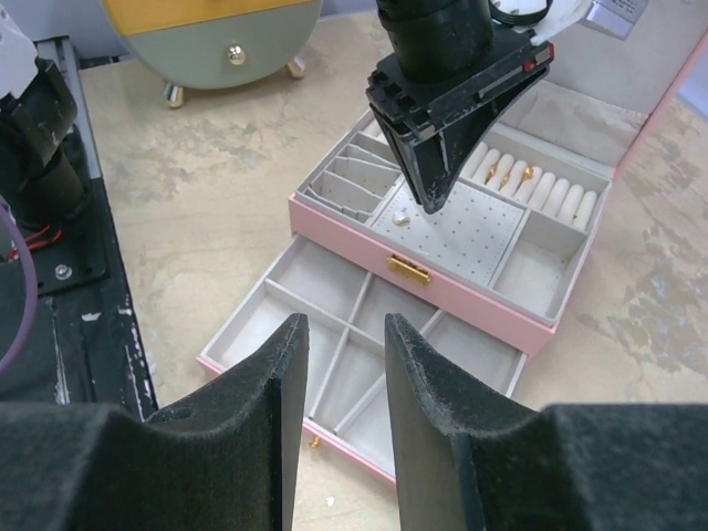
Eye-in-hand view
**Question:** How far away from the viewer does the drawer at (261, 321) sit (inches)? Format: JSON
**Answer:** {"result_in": 16.0}

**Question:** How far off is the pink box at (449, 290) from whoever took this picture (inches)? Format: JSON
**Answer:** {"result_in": 14.3}

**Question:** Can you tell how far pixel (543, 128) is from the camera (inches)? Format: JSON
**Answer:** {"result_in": 17.3}

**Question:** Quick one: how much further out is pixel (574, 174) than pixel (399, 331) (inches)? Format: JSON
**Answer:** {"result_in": 12.2}

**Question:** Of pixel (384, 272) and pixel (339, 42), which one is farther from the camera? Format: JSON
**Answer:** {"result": "pixel (339, 42)"}

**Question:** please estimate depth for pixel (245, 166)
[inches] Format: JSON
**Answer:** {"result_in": 20.4}

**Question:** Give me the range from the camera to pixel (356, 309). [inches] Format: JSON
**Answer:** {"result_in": 15.4}

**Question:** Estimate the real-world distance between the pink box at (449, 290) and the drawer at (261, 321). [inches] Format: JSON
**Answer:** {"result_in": 6.3}

